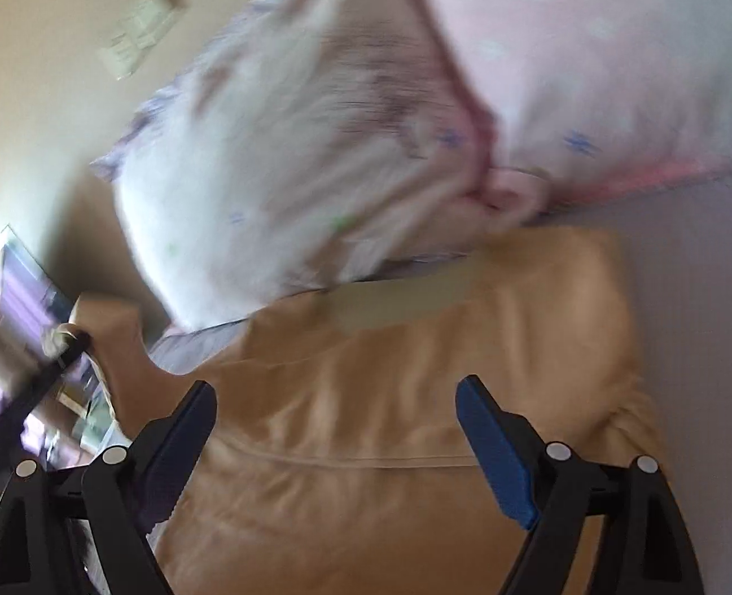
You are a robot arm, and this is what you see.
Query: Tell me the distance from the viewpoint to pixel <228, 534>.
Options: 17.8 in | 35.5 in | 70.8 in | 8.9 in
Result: 8.9 in
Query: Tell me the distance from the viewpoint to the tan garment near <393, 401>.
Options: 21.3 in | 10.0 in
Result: 10.0 in
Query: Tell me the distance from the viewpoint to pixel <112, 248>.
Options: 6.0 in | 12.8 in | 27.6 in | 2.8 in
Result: 27.6 in
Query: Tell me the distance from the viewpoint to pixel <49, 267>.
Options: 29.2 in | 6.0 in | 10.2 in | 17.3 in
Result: 29.2 in
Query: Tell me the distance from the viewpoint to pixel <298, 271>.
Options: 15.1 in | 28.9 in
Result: 15.1 in
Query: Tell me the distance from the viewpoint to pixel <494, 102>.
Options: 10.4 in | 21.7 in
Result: 10.4 in
